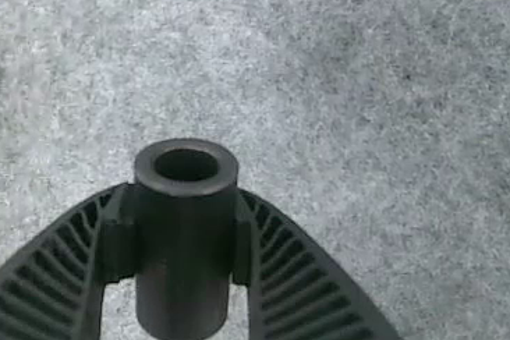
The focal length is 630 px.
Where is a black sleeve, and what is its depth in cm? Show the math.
Position in the image: (181, 286)
Opposite edges: (133, 237), (235, 245)
Apparent size = sqrt((235 - 133)^2 + (245 - 237)^2) = 102 px
Actual size ≈ 2.0 cm
Distance from the camera = focal length * actual size / apparent size = 630 * 2.0 / 102 = 12.4 cm
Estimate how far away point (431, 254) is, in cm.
19.7
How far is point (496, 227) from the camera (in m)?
0.193
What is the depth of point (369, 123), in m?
0.207
